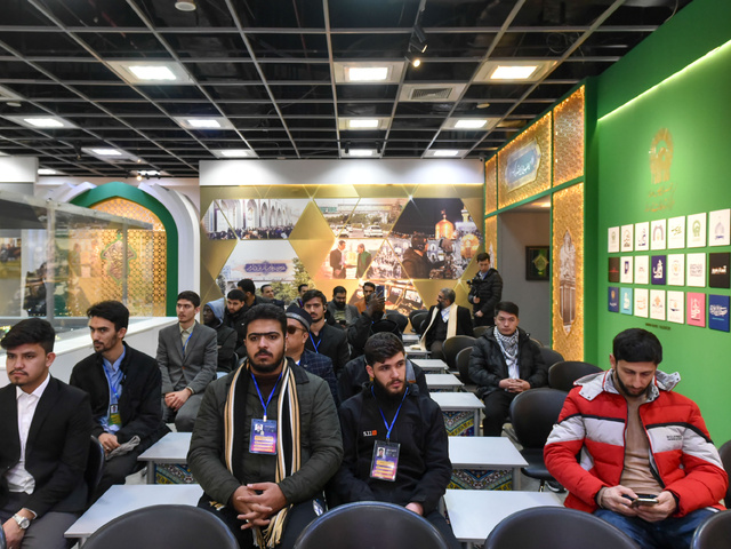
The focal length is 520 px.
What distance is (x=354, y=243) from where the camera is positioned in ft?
37.9

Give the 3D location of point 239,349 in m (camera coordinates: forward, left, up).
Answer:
(6.10, 1.47, -0.87)

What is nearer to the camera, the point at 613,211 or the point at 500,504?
the point at 500,504

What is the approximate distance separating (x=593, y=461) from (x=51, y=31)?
244 inches

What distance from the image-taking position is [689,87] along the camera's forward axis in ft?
14.7

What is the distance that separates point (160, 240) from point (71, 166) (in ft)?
8.55

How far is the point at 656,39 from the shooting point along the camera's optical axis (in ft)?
16.2

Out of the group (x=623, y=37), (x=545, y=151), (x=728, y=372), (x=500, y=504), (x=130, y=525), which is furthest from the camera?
(x=545, y=151)

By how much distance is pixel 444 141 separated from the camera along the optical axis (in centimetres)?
982

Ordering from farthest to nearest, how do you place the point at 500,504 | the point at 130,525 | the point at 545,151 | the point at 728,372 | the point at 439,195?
the point at 439,195 > the point at 545,151 > the point at 728,372 > the point at 500,504 > the point at 130,525

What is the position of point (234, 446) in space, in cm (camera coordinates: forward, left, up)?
(236, 59, -77)

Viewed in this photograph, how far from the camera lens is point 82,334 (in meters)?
6.20

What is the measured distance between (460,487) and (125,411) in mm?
2089

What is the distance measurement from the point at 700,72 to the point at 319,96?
465cm

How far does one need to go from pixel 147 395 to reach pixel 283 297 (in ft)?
27.0

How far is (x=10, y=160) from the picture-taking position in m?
11.4

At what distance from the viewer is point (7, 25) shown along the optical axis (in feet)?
17.1

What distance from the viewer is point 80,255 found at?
6.58m

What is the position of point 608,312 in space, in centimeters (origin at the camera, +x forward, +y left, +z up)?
(596, -280, -44)

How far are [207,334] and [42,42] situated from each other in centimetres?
392

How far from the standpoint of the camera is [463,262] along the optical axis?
451 inches

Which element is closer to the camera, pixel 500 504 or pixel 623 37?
pixel 500 504

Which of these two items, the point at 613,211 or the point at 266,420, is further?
the point at 613,211
